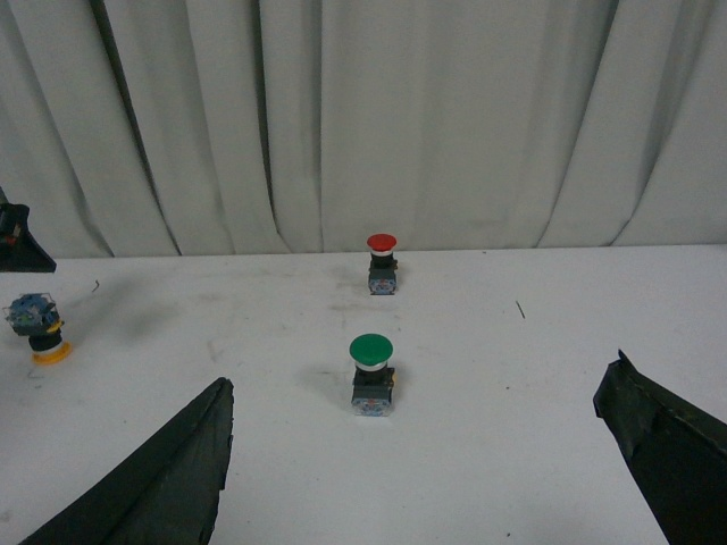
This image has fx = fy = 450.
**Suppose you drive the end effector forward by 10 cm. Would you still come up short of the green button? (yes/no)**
Yes

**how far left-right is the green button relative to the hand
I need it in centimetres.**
0.4 left

